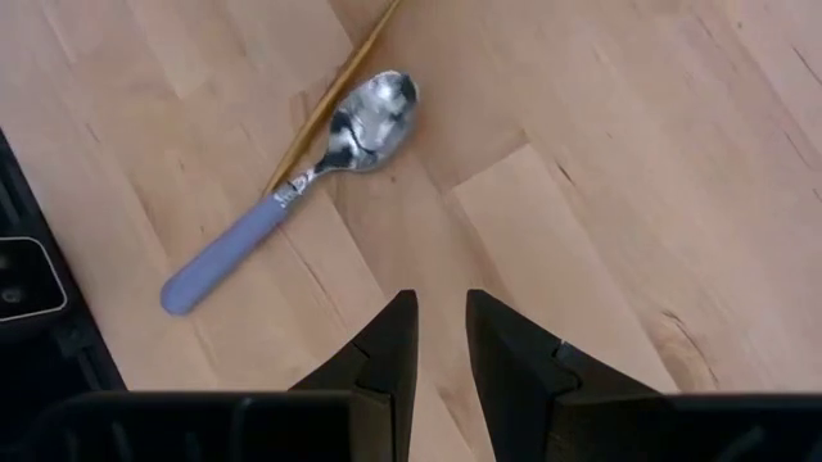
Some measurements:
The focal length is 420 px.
### With a horizontal ruler's zero at the left edge of the photo, which has the smaller reading, the spoon @ (x=373, y=119) or the grey-lilac handle @ (x=212, y=265)? Answer in JSON.
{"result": "the grey-lilac handle"}

### If the image were mistakenly rotated a full 360 degrees, which side of centre would the grey-lilac handle @ (x=212, y=265) land on, right or left? Answer in JSON.
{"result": "left"}

